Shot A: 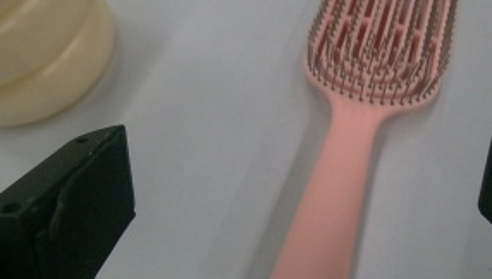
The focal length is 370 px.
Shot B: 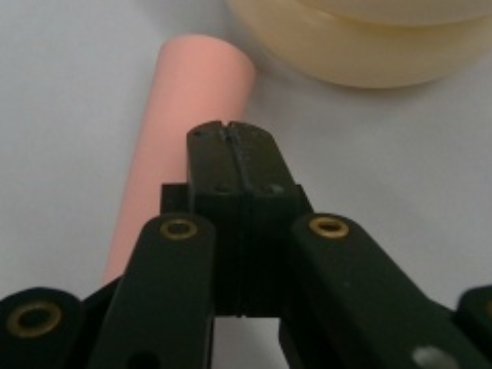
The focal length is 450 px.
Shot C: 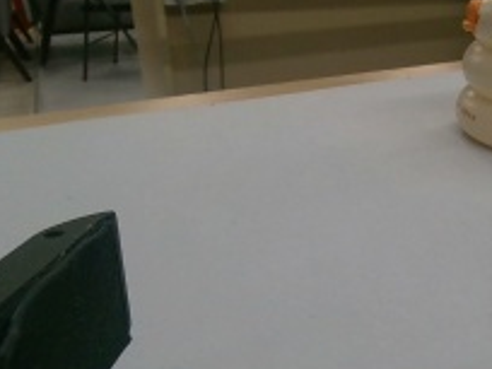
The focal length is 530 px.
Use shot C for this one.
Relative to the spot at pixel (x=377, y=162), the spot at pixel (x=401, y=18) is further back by 1.40 meters.
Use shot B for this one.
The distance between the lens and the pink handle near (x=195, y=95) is 0.12 meters.
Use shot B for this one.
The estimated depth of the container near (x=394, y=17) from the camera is 0.11 meters.
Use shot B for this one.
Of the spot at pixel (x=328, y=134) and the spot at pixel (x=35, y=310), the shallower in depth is the spot at pixel (x=35, y=310).
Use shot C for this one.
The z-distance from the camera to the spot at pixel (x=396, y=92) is 0.48 meters.
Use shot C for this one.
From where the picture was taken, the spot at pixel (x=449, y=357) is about 0.18 meters away.
